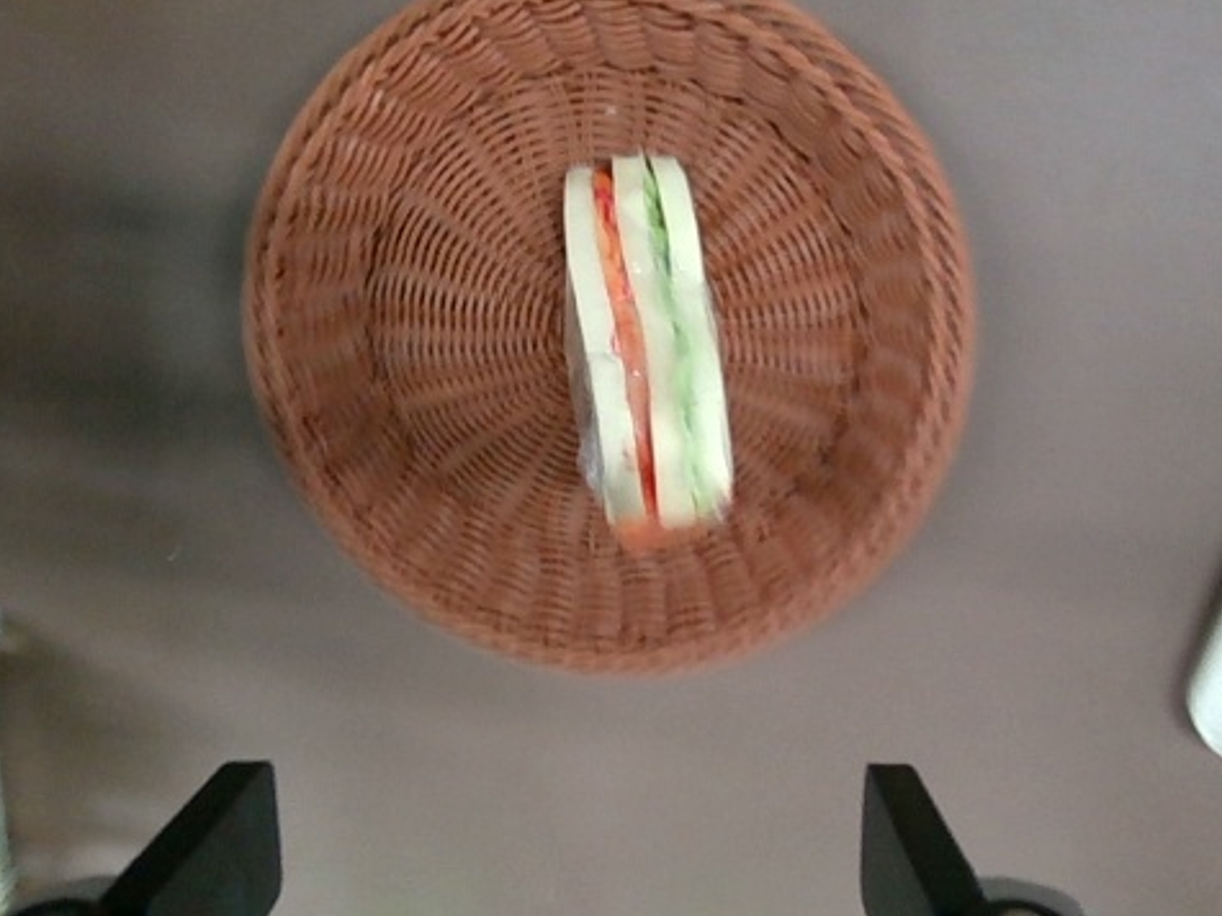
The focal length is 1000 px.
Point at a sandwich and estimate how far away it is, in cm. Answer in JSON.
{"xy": [641, 340], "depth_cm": 35.9}
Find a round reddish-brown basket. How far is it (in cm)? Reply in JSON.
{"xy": [407, 258], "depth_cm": 43.6}
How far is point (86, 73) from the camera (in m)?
0.430
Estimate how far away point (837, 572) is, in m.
0.419
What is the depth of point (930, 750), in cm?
51.8
